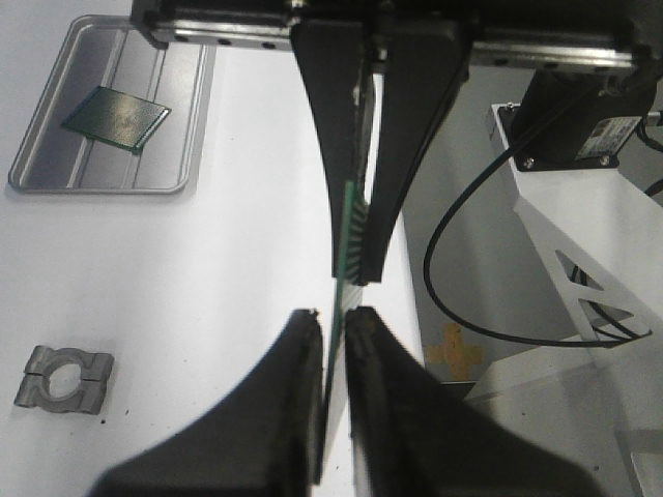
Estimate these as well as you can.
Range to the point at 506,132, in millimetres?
I'd estimate 488 mm.
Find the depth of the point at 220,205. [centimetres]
Maybe 43.1 cm.
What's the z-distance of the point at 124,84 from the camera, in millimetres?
Roughly 506 mm.
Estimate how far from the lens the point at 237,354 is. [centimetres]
The camera is 35.9 cm from the point at 237,354.
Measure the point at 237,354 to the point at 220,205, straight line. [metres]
Approximately 0.133 m.
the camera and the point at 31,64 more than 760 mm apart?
no
